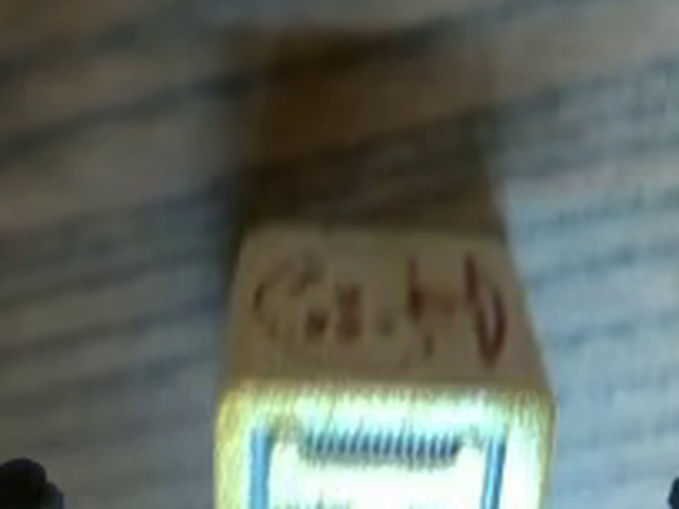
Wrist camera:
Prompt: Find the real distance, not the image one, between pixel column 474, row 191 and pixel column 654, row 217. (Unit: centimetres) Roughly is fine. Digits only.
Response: 2

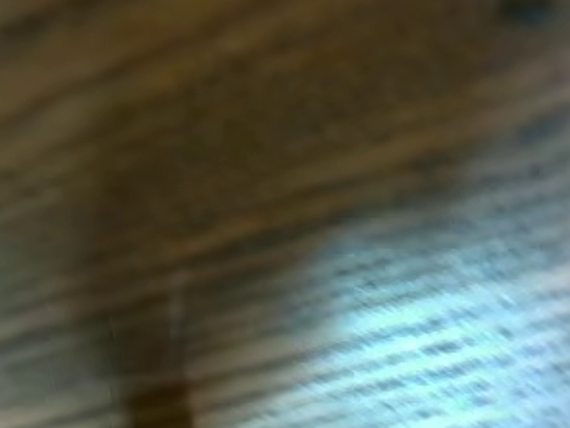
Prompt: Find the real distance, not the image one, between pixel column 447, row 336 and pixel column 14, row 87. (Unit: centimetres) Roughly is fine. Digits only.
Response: 6

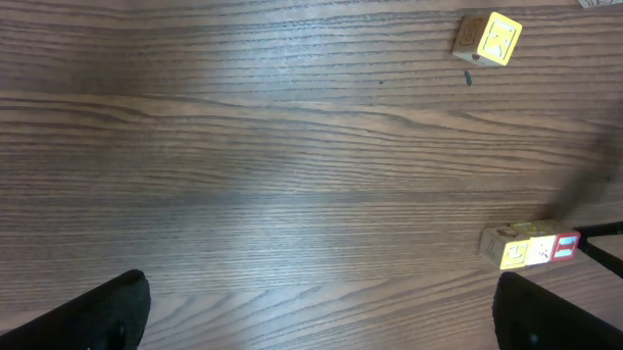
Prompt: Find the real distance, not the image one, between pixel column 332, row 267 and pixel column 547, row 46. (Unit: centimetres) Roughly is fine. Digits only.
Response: 27

